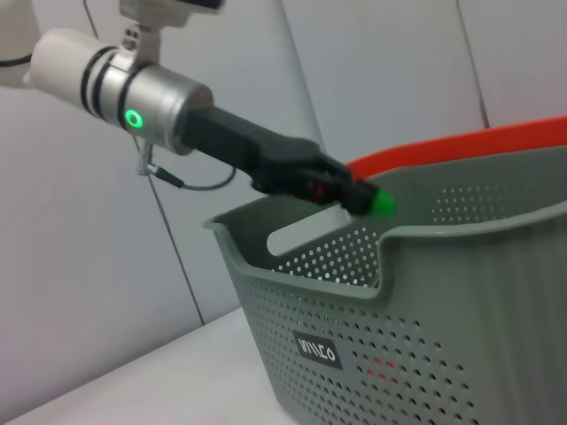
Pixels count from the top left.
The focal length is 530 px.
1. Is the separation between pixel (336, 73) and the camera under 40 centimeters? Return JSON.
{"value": false}
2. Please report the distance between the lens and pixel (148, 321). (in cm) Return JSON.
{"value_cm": 83}
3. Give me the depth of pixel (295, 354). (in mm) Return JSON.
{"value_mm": 422}
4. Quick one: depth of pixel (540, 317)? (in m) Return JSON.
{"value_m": 0.23}
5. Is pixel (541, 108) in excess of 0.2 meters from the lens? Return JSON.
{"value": true}
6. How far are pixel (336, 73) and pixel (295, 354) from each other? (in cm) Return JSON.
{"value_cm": 50}
